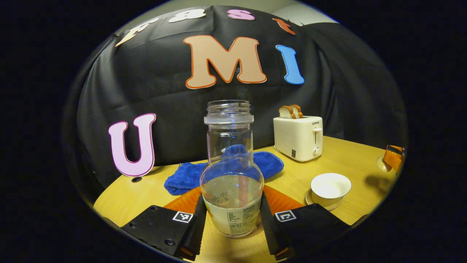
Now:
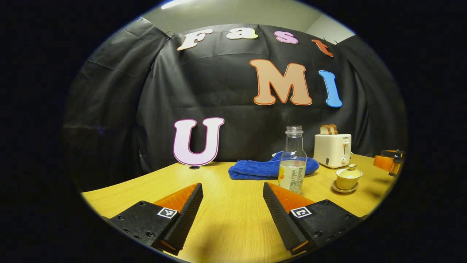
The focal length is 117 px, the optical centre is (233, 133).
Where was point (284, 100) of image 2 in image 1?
[227, 80]
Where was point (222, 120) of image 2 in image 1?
[153, 116]
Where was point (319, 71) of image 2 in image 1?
[276, 46]
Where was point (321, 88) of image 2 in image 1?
[278, 63]
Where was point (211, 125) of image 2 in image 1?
[142, 124]
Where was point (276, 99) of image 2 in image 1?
[217, 78]
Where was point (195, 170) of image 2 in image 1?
[137, 183]
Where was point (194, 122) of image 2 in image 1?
[125, 124]
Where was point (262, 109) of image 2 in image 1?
[200, 94]
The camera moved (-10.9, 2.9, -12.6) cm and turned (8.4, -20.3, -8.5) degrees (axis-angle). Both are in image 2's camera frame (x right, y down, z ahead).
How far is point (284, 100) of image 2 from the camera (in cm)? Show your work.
In image 1: (227, 80)
Lens distortion: too large to triangulate
Estimated depth ≈ 57.4 cm
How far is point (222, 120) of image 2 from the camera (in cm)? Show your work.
In image 1: (153, 116)
Lens distortion: too large to triangulate
Estimated depth ≈ 65.4 cm
